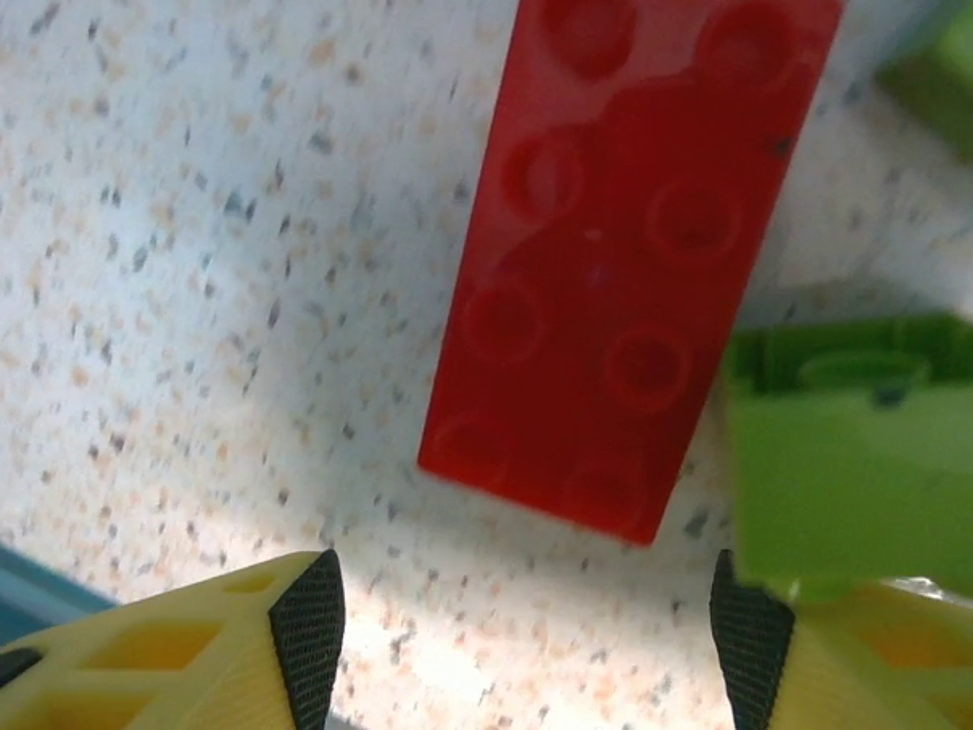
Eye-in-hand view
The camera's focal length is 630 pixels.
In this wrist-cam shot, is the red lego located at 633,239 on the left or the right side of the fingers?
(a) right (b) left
(a)
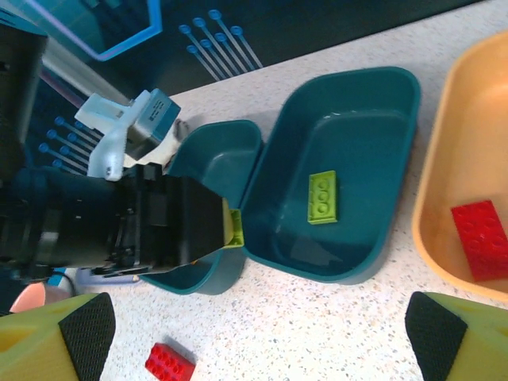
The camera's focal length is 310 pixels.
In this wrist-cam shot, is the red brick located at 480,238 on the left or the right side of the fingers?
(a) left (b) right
(b)
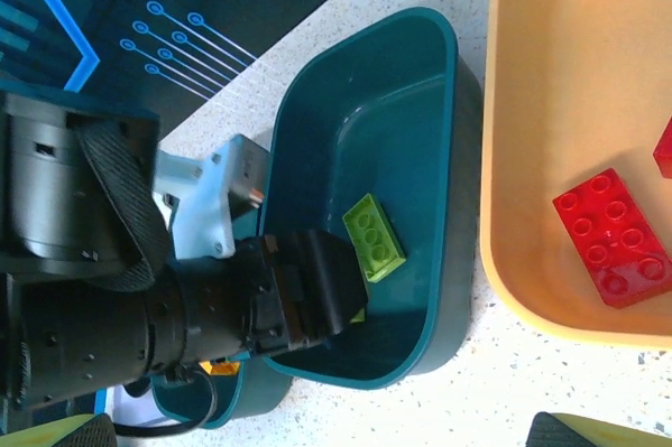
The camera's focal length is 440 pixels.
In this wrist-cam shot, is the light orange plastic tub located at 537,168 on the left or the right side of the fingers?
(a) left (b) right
(b)
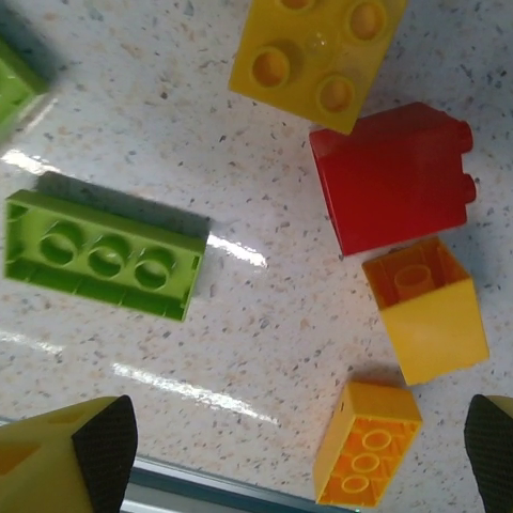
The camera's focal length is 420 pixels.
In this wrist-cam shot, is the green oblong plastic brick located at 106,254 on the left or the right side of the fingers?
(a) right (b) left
(b)
